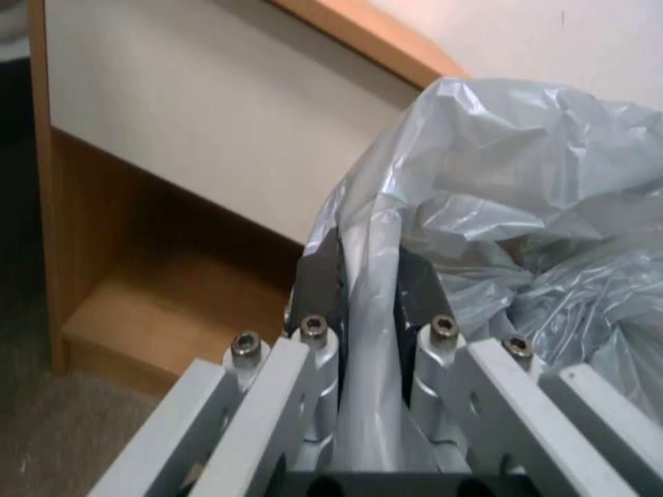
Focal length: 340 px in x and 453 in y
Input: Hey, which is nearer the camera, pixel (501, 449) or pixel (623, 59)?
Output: It looks like pixel (501, 449) is nearer.
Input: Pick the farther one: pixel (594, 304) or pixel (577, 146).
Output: pixel (594, 304)
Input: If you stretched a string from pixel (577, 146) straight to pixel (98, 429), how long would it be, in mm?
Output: It's about 533 millimetres.
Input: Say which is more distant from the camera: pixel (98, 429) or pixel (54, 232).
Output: It's pixel (98, 429).
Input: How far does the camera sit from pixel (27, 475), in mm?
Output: Close to 371 millimetres.
